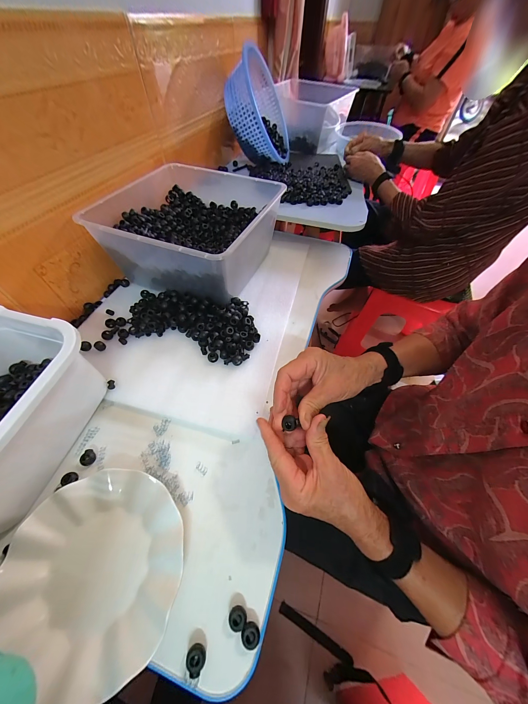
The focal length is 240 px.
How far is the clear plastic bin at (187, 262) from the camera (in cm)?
50.8
